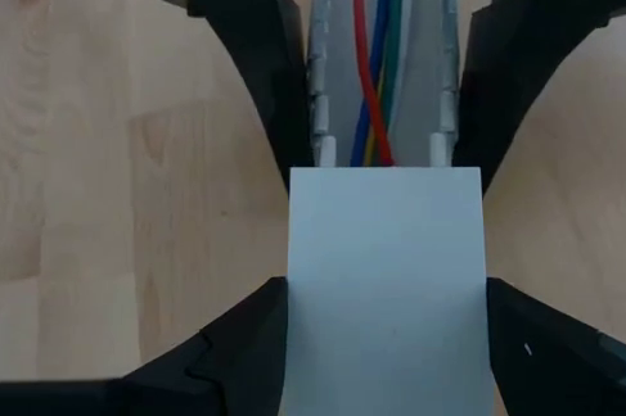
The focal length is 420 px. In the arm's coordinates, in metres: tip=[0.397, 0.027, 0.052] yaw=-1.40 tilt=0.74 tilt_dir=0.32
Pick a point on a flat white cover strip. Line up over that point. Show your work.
Flat white cover strip: pixel (387, 303)
Where the gripper would land: (381, 298)
Offset right in the image ≈ 0.002 m
Offset up in the image ≈ -0.003 m
Image right, in the arm's axes = (cos(yaw), sin(yaw)) = (cos(-1.40), sin(-1.40)) = (0.170, -0.985)
Image up, in the arm's axes = (-sin(yaw), cos(yaw)) = (0.985, 0.170)
Move = offset right × image right + offset up × image up = 0.002 × (0.170, -0.985) + (-0.003) × (0.985, 0.170) = (-0.003, -0.002) m
New position = tip + move = (0.397, 0.027) + (-0.003, -0.002) = (0.394, 0.025) m
Length of the move = √((-0.003)² + (-0.002)²) = 0.004 m
Lined up before the move (within 0.02 m)? 0.004 < 0.02, so yes
